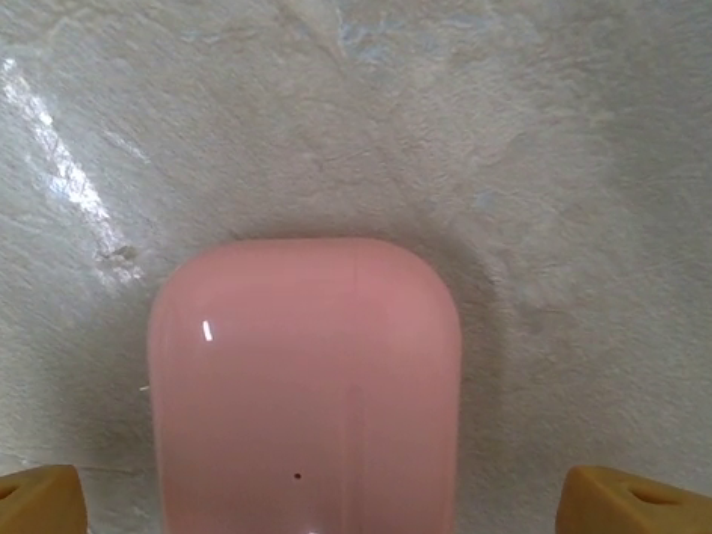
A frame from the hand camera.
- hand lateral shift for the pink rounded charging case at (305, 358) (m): 0.002 to the left
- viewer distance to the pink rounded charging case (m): 0.077
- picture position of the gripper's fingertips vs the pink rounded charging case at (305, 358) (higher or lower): lower
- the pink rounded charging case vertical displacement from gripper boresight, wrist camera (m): 0.029 up
